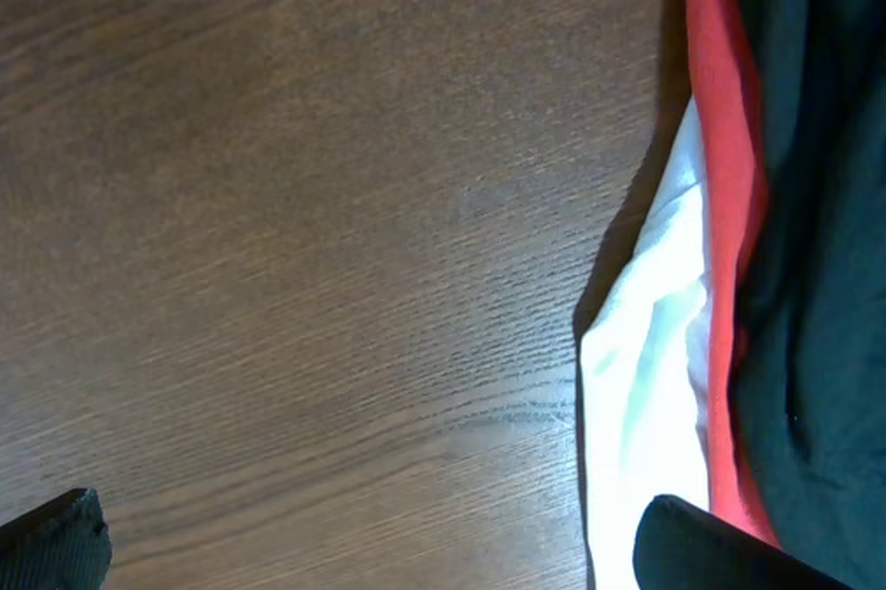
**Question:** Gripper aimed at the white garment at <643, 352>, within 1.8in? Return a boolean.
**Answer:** False

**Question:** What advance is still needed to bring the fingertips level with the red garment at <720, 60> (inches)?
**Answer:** Something like 4.7in.

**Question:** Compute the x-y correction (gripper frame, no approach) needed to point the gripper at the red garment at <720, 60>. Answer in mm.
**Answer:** In the tool frame, pointing the fingers straight at the red garment at <720, 60> calls for a shift of 107mm to the right and 70mm up.

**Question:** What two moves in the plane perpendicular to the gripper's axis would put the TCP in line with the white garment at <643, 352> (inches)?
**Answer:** The gripper should go 4.0in to the right and 1.3in down.

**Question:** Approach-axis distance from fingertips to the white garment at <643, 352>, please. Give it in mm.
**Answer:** Estimated 118mm.

